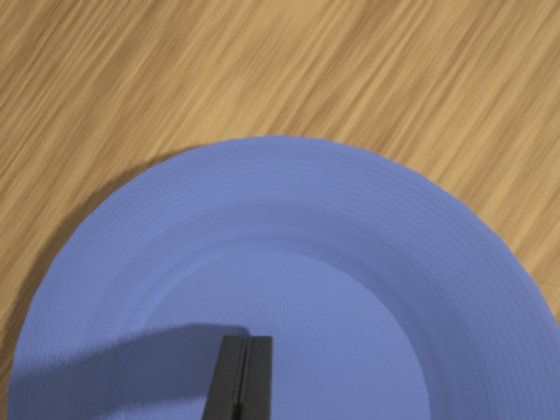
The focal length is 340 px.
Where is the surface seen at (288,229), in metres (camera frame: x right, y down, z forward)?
(0.003, 0.008, 0.134)

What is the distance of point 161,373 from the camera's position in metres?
0.139

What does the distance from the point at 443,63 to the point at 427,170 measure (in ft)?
0.149

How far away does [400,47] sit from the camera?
0.143 meters

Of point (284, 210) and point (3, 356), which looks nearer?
point (284, 210)

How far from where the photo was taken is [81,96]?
164 millimetres

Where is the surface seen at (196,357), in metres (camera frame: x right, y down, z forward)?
(-0.034, 0.060, 0.137)

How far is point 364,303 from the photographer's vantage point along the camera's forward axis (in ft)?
0.426

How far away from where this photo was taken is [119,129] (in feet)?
0.522

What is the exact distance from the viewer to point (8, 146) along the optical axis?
0.550 feet

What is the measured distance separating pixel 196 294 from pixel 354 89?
0.361 ft

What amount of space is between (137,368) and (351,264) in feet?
0.324

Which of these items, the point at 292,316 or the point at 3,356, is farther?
the point at 3,356

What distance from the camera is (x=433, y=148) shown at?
136 millimetres

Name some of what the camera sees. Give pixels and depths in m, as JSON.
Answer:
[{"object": "plate", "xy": [298, 271], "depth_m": 0.135}]

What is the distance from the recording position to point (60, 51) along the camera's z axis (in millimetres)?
169

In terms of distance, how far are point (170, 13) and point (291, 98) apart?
0.247 ft
